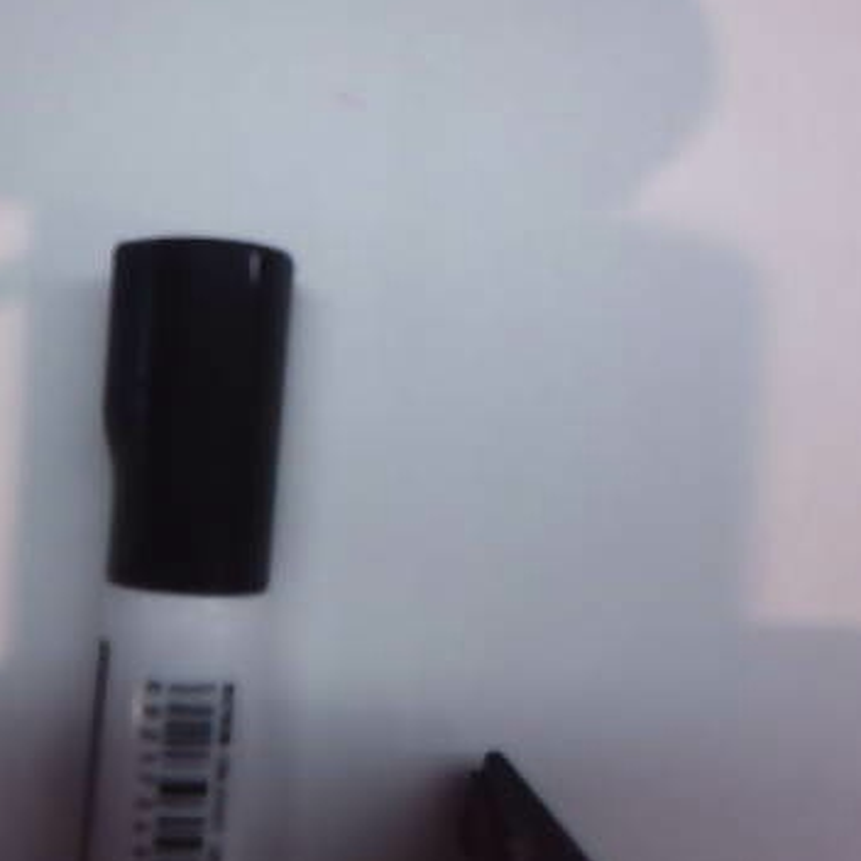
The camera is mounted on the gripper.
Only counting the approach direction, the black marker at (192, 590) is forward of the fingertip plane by 1.0 cm.
